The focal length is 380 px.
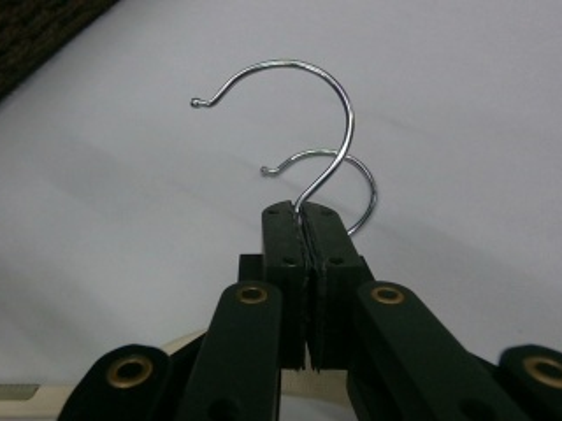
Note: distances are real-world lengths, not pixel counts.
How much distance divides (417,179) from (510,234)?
0.04 m

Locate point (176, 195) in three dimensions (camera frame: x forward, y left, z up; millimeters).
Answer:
(180, 50, 7)

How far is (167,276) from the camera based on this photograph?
160mm

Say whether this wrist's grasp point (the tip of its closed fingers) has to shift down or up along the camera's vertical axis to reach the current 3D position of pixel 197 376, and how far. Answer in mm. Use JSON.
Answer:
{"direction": "down", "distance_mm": 16}

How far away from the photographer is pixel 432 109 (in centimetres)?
18.2

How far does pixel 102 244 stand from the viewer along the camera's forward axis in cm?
17.2

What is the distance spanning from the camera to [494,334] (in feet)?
0.43

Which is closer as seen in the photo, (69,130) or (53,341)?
(53,341)

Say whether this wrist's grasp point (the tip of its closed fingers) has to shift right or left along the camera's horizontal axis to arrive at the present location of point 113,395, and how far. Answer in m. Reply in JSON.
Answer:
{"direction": "left", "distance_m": 0.026}

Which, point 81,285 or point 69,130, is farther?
point 69,130

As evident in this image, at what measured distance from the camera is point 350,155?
0.571 ft

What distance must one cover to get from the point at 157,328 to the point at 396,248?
0.10m

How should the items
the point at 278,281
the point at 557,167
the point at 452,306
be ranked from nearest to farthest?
the point at 278,281 < the point at 452,306 < the point at 557,167

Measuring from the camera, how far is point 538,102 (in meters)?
0.17

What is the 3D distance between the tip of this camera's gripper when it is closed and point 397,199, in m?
0.07

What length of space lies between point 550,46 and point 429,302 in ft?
0.48

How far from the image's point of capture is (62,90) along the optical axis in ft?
0.76

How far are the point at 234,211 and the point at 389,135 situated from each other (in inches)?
3.11

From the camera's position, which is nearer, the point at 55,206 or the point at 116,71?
the point at 55,206

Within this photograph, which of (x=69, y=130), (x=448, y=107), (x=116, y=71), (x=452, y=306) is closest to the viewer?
(x=452, y=306)

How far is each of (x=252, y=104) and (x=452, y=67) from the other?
102 millimetres

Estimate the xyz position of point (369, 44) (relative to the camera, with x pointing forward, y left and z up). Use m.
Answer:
(0.211, -0.048, 0.091)

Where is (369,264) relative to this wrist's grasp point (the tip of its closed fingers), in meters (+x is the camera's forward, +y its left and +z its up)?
(0.037, -0.030, -0.014)

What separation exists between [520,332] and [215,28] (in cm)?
22.6

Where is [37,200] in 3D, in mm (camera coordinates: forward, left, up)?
(191, 126, 5)

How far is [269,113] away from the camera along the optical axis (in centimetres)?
19.7

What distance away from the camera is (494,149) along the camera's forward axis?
0.545 feet
